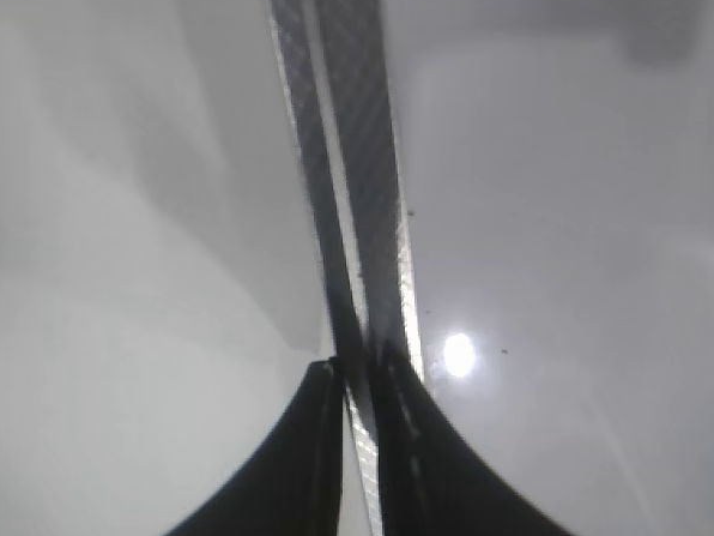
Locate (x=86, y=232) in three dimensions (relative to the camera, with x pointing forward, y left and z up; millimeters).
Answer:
(119, 55, 7)

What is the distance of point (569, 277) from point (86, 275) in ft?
0.333

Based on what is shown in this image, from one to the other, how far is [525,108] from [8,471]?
0.151 meters

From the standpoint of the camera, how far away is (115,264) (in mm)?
123

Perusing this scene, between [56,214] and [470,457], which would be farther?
[56,214]

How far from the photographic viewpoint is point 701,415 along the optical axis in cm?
15.0

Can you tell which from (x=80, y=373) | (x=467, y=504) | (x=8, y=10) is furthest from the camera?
(x=80, y=373)

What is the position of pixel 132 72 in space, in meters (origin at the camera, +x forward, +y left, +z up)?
(0.103, 0.040, 0.035)

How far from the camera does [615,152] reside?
0.111 metres

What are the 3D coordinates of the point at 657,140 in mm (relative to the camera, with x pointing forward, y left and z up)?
(110, -56, 24)

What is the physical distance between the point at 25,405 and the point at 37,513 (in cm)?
3.9

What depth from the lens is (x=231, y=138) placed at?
4.32 inches

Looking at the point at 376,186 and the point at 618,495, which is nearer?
the point at 376,186

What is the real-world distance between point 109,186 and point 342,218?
0.150ft

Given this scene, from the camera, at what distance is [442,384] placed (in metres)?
0.142

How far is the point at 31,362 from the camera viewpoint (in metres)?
0.135

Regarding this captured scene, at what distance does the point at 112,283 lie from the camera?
125 millimetres

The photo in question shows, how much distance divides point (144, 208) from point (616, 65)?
3.60 inches

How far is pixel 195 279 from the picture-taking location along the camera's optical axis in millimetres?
125

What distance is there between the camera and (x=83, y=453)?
5.80 inches

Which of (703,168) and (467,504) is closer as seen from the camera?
(467,504)

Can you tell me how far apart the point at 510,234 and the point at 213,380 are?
0.245ft

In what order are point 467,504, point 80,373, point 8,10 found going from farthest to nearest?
point 80,373 → point 8,10 → point 467,504
